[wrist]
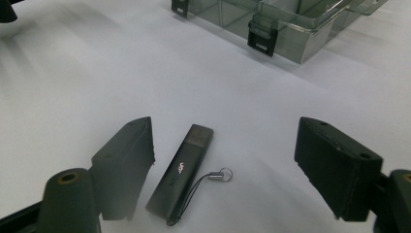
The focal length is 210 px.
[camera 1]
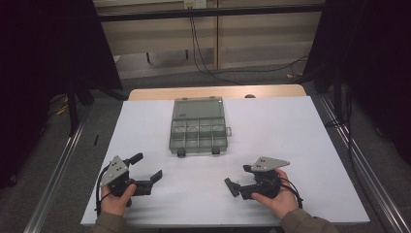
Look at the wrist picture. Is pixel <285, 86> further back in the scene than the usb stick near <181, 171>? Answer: yes
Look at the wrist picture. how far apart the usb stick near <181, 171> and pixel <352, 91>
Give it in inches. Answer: The segment joining the usb stick near <181, 171> and pixel <352, 91> has a length of 5.4 inches.
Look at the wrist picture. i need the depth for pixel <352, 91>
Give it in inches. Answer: The distance from the camera to pixel <352, 91> is 6.1 inches.
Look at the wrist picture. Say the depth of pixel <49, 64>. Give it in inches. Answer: Pixel <49, 64> has a depth from the camera of 9.0 inches.
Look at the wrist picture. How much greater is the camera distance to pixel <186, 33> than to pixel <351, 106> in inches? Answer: The depth gap between pixel <351, 106> and the farther pixel <186, 33> is 3.3 inches.
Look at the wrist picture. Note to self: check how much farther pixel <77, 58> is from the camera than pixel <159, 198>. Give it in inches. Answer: Along the viewing axis, pixel <77, 58> lies beyond pixel <159, 198> by 4.4 inches.
